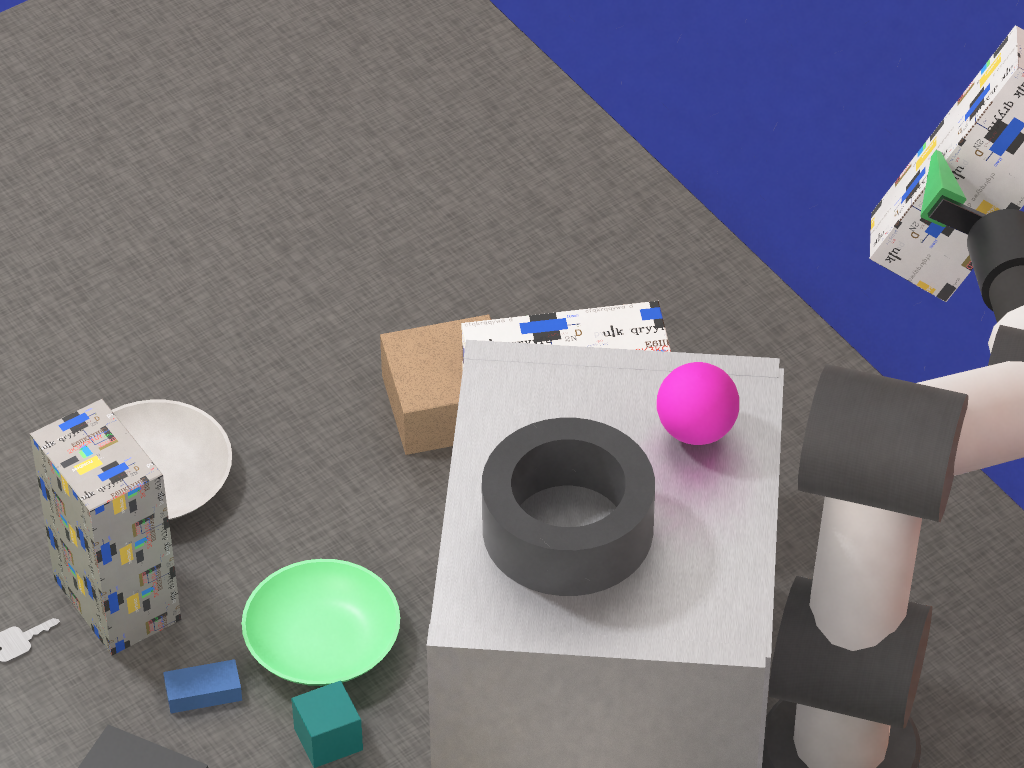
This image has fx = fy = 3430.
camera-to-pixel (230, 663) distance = 2.60 meters
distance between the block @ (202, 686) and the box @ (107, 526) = 0.15 meters
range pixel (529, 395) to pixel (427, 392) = 0.36 meters
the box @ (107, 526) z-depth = 2.52 meters
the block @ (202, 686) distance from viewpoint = 2.58 meters
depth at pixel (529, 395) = 2.38 meters
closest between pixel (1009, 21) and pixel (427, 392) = pixel (427, 392)
